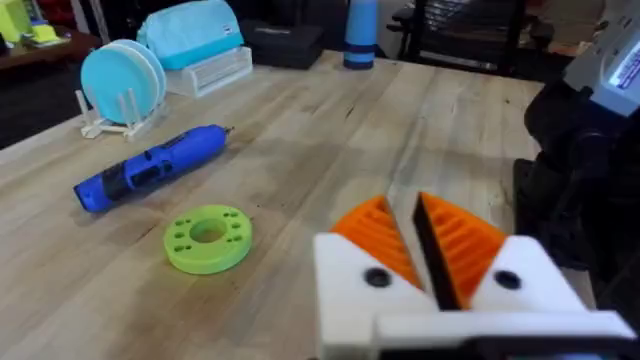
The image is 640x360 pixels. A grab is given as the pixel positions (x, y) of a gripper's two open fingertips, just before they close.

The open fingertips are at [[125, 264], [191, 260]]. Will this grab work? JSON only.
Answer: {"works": false, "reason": "finger_hits_object"}

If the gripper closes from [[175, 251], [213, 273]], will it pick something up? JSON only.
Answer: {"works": false, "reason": "too_narrow"}

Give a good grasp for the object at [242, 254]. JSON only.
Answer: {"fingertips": [[208, 241], [233, 280]]}

